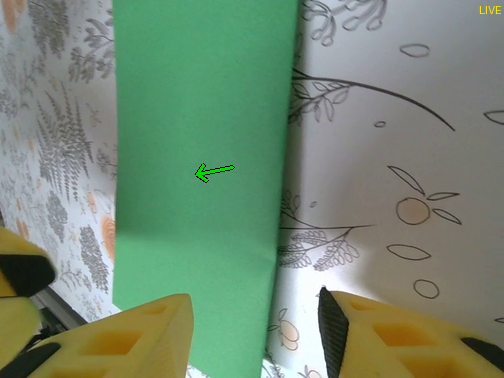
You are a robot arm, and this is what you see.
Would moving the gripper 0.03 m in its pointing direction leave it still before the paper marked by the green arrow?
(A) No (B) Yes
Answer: B
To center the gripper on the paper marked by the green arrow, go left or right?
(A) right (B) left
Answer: B
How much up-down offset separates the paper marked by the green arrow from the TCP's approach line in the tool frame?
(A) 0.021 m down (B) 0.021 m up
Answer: B
